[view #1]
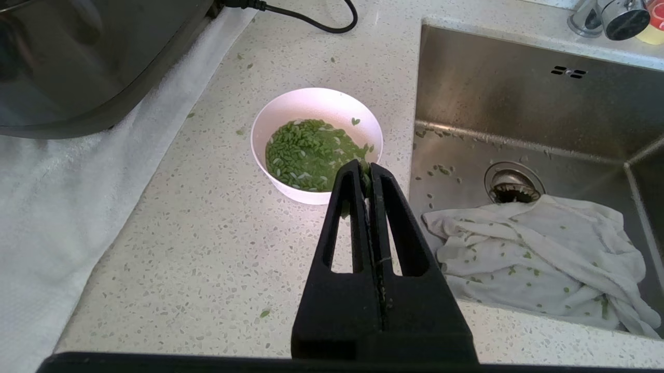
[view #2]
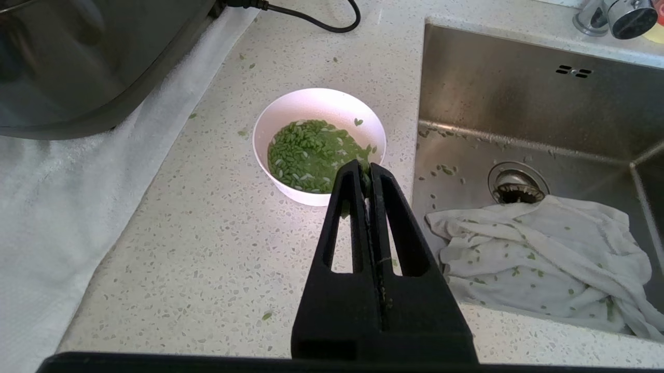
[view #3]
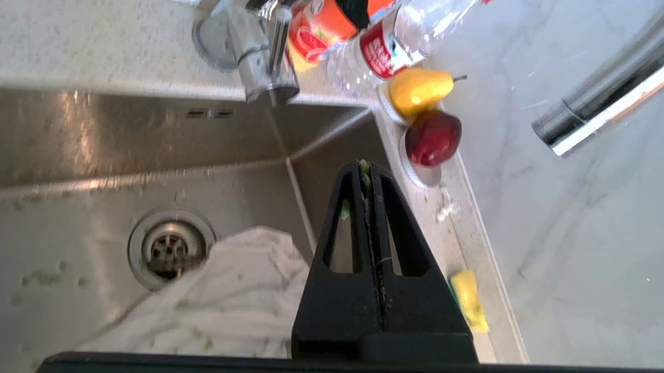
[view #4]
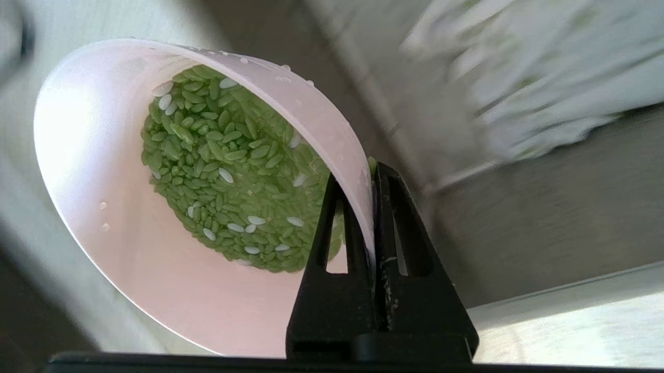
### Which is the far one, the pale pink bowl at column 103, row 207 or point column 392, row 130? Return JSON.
{"result": "point column 392, row 130"}

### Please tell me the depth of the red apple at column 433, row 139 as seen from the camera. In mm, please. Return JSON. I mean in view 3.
{"result_mm": 494}

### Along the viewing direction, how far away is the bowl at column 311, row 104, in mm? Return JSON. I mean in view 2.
{"result_mm": 357}

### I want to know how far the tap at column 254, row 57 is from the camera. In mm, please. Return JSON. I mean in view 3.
{"result_mm": 274}

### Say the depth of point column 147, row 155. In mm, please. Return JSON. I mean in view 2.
{"result_mm": 353}

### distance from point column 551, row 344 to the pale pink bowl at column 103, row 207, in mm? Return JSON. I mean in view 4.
{"result_mm": 288}

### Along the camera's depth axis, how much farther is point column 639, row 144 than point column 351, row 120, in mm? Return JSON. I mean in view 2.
{"result_mm": 278}

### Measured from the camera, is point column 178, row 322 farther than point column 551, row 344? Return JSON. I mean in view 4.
{"result": false}

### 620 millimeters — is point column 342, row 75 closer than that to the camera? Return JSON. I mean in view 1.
{"result": true}

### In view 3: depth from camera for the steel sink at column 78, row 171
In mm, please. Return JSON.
{"result_mm": 398}

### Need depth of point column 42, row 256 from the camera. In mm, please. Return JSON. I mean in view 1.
{"result_mm": 300}

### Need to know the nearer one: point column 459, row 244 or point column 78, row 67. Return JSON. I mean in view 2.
{"result": "point column 78, row 67"}

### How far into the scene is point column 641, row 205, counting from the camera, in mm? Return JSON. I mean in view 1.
{"result_mm": 622}

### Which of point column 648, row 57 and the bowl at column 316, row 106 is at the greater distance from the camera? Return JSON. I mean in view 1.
{"result": "point column 648, row 57"}

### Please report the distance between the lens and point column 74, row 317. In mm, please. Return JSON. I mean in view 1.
{"result_mm": 283}

